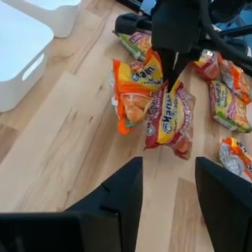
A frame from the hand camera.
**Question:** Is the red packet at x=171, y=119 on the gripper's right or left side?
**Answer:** right

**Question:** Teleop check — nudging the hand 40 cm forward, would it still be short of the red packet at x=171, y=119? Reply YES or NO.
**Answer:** NO

